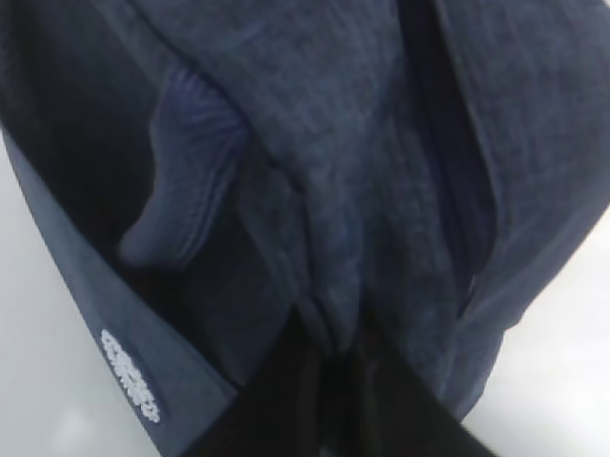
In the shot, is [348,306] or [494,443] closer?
[348,306]

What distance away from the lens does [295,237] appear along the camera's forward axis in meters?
0.097

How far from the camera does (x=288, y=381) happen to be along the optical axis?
0.089 metres

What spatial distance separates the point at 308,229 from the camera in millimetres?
96

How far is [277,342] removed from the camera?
101 mm

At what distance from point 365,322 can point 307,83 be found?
1.80 inches

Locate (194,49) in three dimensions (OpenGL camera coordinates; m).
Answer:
(-0.018, 0.029, -0.093)

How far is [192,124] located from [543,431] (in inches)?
8.66

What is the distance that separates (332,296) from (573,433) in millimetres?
201

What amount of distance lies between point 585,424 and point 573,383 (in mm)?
18

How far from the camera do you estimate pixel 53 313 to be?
0.824 feet

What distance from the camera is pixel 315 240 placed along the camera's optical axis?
0.317ft

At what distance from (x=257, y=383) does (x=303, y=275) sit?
1.9 centimetres

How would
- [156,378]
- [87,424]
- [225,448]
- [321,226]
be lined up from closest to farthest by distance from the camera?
1. [225,448]
2. [321,226]
3. [156,378]
4. [87,424]

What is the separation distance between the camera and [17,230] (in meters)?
0.269

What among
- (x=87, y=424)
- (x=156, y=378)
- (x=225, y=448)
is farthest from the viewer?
(x=87, y=424)

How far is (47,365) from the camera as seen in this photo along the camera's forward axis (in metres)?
0.240

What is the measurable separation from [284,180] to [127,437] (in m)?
0.173

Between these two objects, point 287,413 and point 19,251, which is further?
point 19,251

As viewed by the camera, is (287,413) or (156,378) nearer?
(287,413)

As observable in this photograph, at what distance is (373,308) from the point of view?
11.7 centimetres

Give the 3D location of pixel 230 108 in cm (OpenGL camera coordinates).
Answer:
(-1.2, 1.9, -9.4)

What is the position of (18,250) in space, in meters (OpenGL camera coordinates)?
(-0.126, -0.009, -0.264)
